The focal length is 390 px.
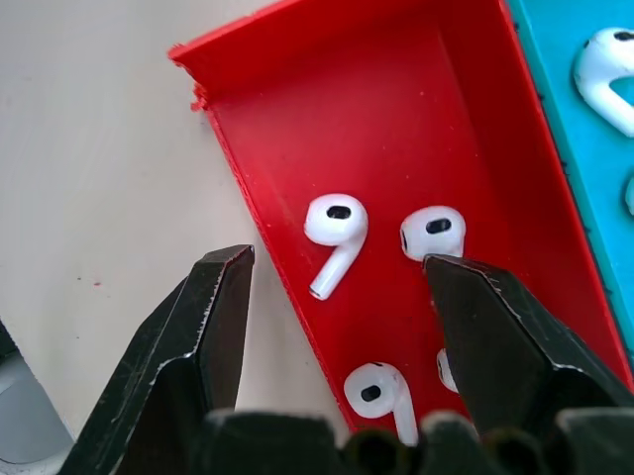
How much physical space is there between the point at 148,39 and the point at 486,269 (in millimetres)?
109

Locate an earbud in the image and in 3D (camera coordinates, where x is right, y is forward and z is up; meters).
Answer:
[603, 64], at (0.074, 0.098, 0.043)

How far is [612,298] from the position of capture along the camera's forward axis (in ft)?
0.310

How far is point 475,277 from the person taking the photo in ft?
0.258

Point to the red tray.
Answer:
(396,109)

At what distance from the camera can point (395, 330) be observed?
0.119 m

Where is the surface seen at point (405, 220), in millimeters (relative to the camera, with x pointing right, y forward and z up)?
(27, 112, 5)

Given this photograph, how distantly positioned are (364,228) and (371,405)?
0.050 metres

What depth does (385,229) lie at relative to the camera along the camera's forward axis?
0.116 meters

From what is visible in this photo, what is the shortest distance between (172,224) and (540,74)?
105 millimetres

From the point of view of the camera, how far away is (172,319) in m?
0.066

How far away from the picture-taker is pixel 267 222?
0.115 meters

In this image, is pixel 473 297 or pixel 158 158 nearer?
pixel 473 297

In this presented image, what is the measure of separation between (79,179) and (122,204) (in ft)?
0.048

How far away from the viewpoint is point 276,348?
0.386 feet

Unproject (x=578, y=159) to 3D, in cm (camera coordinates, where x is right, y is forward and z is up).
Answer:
(7.0, 10.2, 2.0)

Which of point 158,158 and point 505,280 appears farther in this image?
point 158,158

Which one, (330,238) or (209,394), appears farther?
(330,238)

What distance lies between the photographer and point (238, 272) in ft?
0.290
